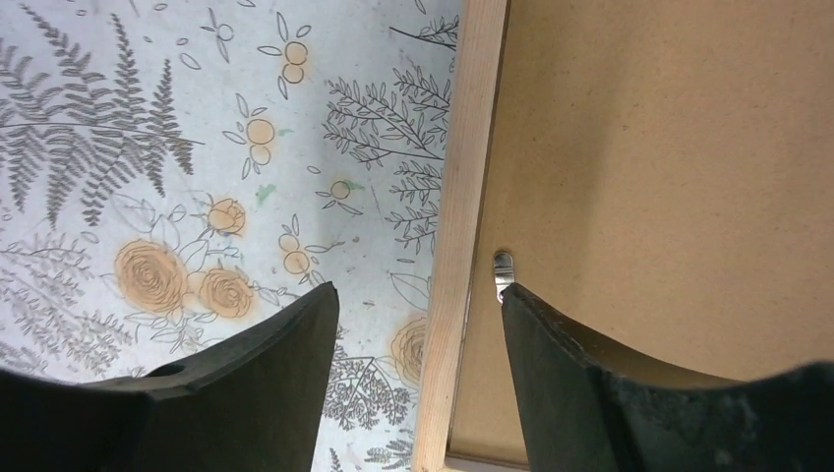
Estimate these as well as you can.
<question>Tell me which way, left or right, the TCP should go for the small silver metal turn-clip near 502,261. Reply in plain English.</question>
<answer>It's right for the small silver metal turn-clip near 502,261.</answer>
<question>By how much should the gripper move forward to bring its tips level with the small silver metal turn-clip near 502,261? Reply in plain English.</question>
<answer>28 mm in the pointing direction.</answer>
